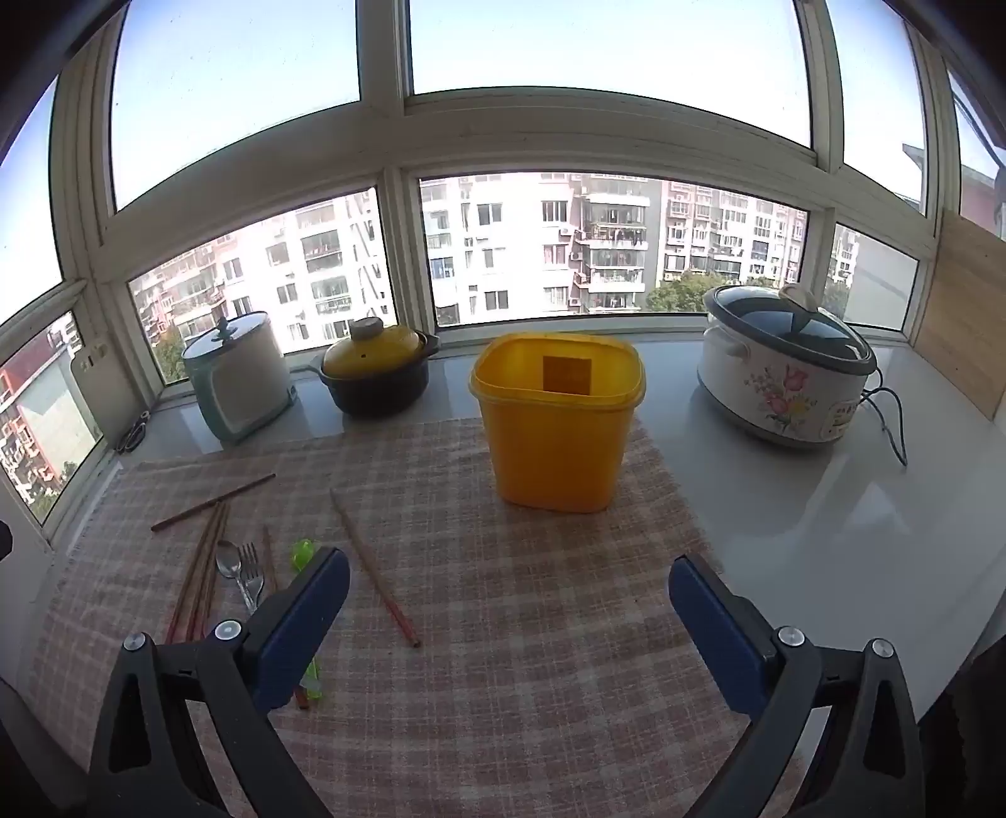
In this photo, which edge of the yellow lid seen at [371, 350] faces toward the flowered cooker seen at [787, 367]: left or right?
=> right
If an outpainting tool extended the scene outward past the flowered cooker seen at [787, 367], away from the yellow lid seen at [371, 350], which border would grow, left or right?
=> right
If this photo were flipped upside down, would the chopstick seen at [361, 549] appear below the flowered cooker seen at [787, 367]?
=> no
